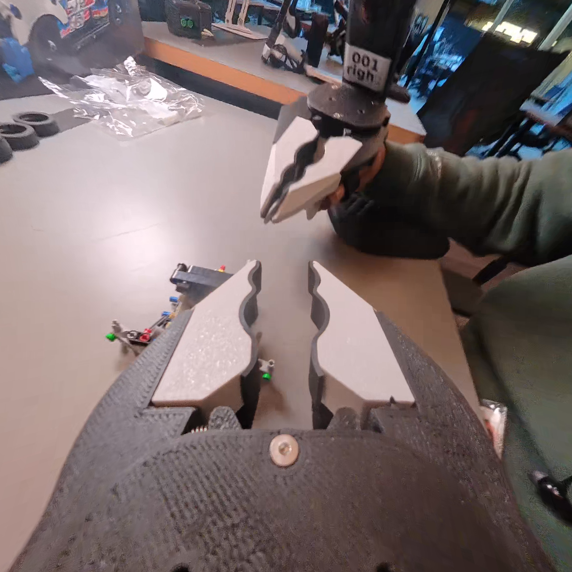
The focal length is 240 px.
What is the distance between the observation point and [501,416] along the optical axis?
20.0 cm

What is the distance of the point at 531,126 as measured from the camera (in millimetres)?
2754

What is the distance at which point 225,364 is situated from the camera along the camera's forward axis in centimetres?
7.3

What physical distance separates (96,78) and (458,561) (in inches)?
26.26

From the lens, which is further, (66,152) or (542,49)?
(542,49)

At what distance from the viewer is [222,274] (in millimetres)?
187

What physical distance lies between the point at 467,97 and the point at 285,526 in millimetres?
1314

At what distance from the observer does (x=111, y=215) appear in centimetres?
26.2

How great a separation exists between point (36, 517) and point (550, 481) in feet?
0.994

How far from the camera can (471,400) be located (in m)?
0.219

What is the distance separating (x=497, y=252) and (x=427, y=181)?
150 millimetres

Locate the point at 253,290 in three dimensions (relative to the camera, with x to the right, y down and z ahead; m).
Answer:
(-0.014, 0.002, 0.106)

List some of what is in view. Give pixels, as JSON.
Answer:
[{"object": "clear plastic bag", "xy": [124, 96]}]

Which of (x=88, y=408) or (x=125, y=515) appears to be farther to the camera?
(x=88, y=408)

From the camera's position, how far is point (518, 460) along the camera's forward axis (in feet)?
0.591

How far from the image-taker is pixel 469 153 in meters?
3.126

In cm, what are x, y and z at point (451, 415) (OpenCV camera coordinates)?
(4.2, 3.3, 6.0)

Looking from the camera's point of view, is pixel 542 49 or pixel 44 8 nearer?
pixel 44 8
